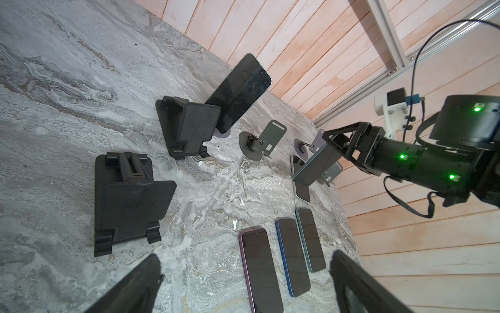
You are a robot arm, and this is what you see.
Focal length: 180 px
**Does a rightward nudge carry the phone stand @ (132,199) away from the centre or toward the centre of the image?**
toward the centre

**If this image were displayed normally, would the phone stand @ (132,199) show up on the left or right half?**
left

